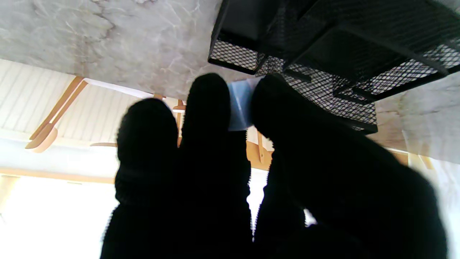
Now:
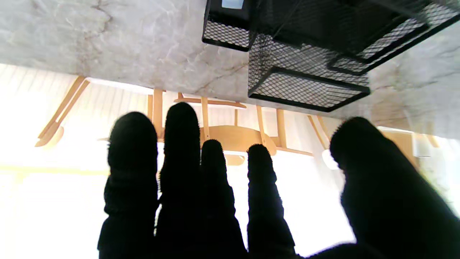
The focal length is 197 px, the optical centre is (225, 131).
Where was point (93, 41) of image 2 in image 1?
[94, 46]
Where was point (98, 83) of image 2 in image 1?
[97, 84]
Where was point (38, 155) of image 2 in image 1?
[29, 158]
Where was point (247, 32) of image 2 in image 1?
[255, 53]
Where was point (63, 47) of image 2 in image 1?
[62, 49]
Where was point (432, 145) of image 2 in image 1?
[426, 166]
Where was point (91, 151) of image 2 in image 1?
[84, 156]
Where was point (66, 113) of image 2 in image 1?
[61, 115]
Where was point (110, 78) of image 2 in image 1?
[109, 81]
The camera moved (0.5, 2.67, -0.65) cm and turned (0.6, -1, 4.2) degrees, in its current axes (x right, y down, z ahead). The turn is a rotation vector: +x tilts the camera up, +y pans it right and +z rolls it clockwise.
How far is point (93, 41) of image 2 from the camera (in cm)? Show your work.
Same point in image 1: (94, 46)
Lens distortion: small
Without the rotation = (94, 46) rotated by (-0.6, 1, -4.2) degrees = (94, 59)
Disparity in y = 59 - 41 = 18 px
Pixels from centre = 59 - 131 = -72 px
Depth = (focal length × move down - pixels from centre × move ahead) / disparity = (197 × 2.67 - (-72) × (-0.65)) / 18 = (525.99 - 46.8) / 18 = 479.19 / 18 = 26.6 cm
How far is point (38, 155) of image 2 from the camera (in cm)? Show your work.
Same point in image 1: (29, 158)
Lens distortion: small
Without the rotation = (29, 158) rotated by (-0.6, 1, -4.2) degrees = (38, 174)
Disparity in y = 174 - 155 = 19 px
Pixels from centre = 174 - 131 = 43 px
Depth = (focal length × move down - pixels from centre × move ahead) / disparity = (197 × 2.67 - 43 × (-0.65)) / 19 = (525.99 - (-27.95)) / 19 = 553.94 / 19 = 29.2 cm
